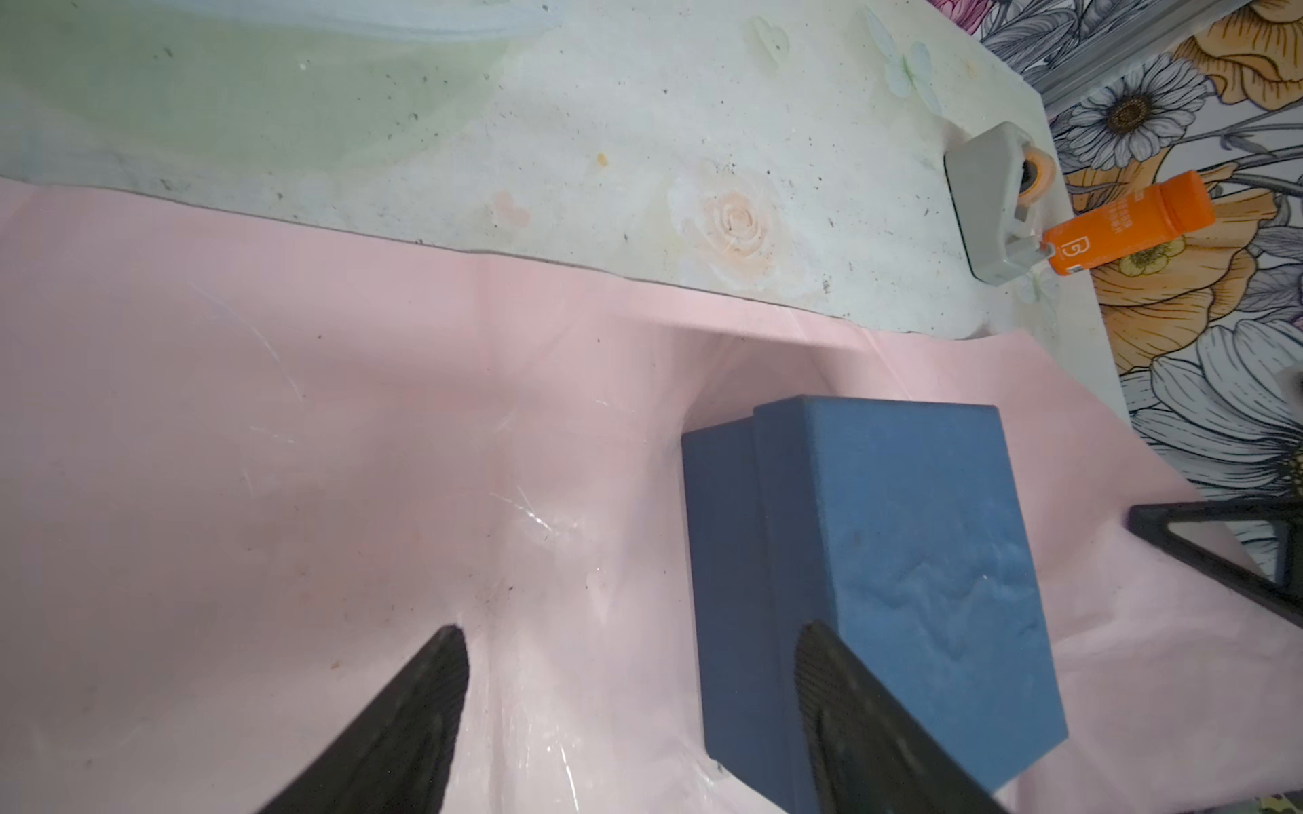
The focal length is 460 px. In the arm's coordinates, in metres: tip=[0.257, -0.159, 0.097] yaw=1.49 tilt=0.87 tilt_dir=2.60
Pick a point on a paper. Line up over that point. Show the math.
Paper: at (336, 442)
Spot straight below the gripper: (519, 606)
Error right in the picture ≈ -0.063 m
Error up in the picture ≈ 0.050 m
Picture right, in the arm's axes = (cos(yaw), sin(yaw)) = (cos(1.49), sin(1.49)) = (0.081, 0.997)
Picture up, in the arm's axes = (-sin(yaw), cos(yaw)) = (-0.997, 0.081)
Move = error right × picture right + error up × picture up = -0.063 × (0.081, 0.997) + 0.050 × (-0.997, 0.081) = (-0.055, -0.059) m
Goal = tip + move = (0.257, -0.159) + (-0.055, -0.059) = (0.202, -0.218) m
Length of the move = √((-0.055)² + (-0.059)²) = 0.081 m
Lined up to begin with (within 0.02 m)? 0.081 ≥ 0.02, so no
